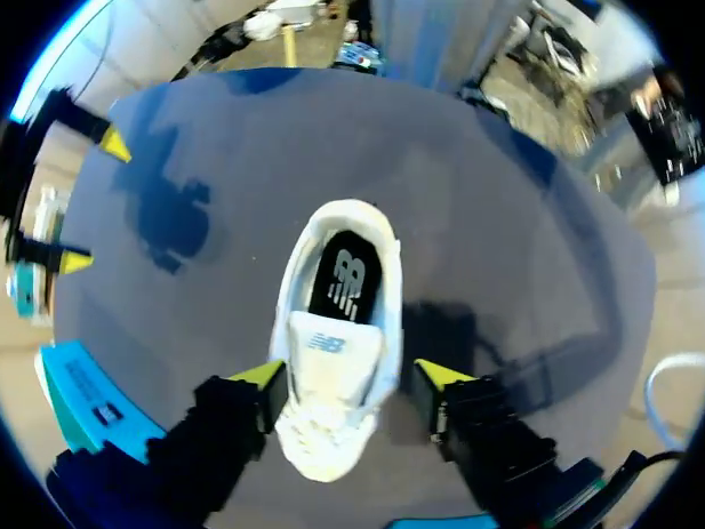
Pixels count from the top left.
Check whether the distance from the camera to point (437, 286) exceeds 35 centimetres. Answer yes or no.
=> no
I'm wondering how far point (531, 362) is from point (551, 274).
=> 12.2 centimetres
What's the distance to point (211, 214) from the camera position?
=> 26.8 centimetres
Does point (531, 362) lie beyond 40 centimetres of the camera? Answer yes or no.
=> no
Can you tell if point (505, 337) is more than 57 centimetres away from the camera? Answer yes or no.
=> no
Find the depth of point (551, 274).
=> 24.8 centimetres
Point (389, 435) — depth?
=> 23.7 centimetres
